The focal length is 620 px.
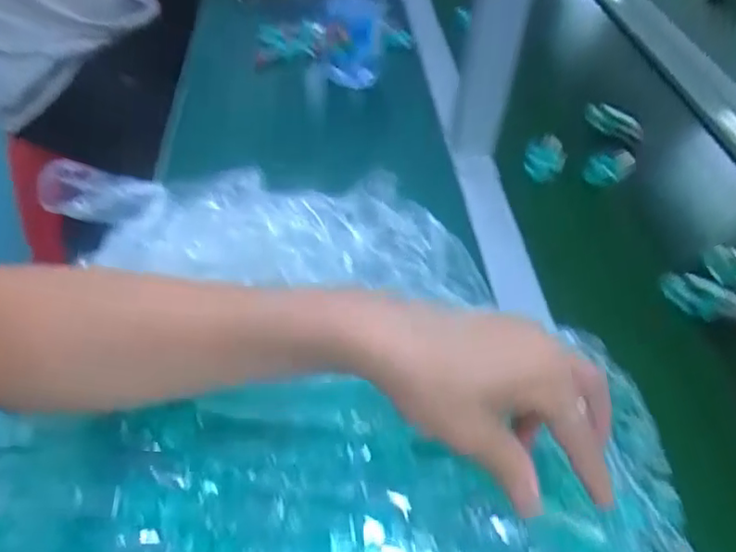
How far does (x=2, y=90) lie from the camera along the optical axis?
3.057 ft

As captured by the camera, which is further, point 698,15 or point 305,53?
point 698,15

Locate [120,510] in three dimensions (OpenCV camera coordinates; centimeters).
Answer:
(-12.8, 12.1, 31.8)

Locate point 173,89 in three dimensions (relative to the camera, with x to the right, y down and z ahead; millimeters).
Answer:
(-328, -315, 1040)

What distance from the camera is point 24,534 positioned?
0.313 metres

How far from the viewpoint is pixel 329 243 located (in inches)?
15.42

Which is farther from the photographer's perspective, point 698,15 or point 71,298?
point 698,15

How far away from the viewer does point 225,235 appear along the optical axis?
38.2cm

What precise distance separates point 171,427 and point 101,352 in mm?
62

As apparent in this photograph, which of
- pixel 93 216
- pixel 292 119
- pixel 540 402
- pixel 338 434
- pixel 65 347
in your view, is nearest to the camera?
pixel 540 402

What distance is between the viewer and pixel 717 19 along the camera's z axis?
116.9 centimetres

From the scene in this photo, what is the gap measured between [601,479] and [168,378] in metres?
0.222

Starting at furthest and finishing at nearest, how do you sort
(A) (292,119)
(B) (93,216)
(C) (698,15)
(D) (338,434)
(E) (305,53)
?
(C) (698,15) → (A) (292,119) → (E) (305,53) → (B) (93,216) → (D) (338,434)

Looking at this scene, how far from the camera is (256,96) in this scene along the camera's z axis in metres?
0.907

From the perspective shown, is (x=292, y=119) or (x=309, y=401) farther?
(x=292, y=119)

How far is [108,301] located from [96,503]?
0.106m

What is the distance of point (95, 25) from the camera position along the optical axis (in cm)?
94.6

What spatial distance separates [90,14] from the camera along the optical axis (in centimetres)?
93.6

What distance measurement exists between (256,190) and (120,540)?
0.689 feet

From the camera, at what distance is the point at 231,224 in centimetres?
38.0

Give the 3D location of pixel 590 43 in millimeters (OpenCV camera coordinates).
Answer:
(595, -624, 1650)

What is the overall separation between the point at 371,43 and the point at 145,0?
1.733ft

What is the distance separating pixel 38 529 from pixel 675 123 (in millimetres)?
1680
